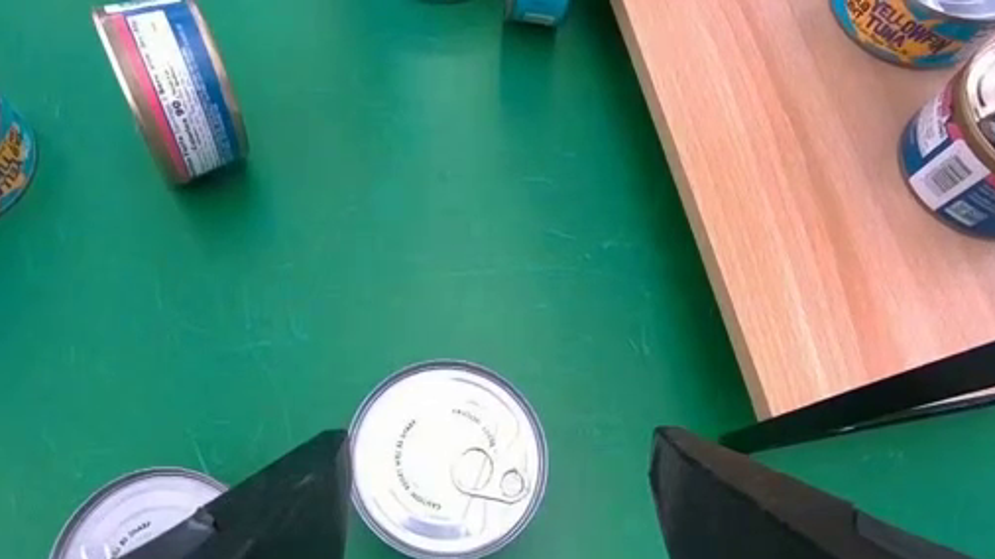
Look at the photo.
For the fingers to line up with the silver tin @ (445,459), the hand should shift 0.7 cm to the left.
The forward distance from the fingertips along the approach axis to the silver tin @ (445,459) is 14.4 cm.
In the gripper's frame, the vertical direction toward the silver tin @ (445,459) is down.
